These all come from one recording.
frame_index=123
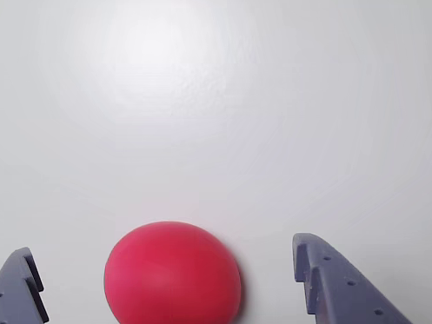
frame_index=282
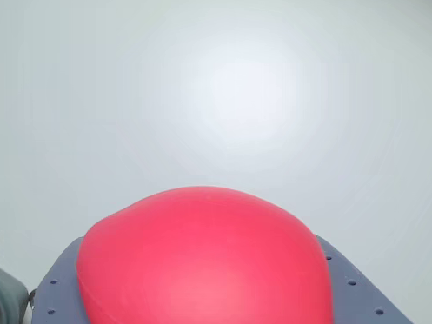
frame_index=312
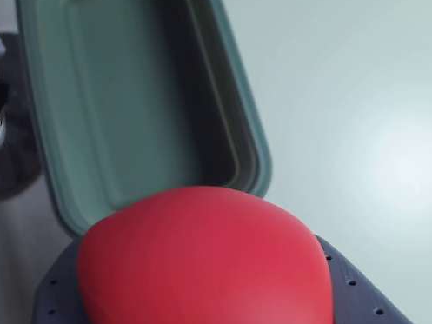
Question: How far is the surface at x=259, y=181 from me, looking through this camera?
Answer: 24.6 centimetres

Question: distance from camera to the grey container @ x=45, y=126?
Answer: 25.5 centimetres

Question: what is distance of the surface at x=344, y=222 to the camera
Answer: 29.9 centimetres

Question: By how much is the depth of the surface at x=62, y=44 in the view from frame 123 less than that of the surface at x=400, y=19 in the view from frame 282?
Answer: 6.8 centimetres

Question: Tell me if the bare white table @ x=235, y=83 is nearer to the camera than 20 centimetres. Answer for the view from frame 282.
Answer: Nope

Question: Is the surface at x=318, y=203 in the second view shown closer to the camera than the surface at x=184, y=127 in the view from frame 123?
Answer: Nope

